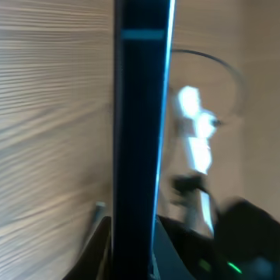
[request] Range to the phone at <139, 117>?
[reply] Roughly 1.9 inches
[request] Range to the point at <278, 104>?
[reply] Roughly 33.8 inches
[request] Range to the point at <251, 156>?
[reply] Roughly 37.4 inches
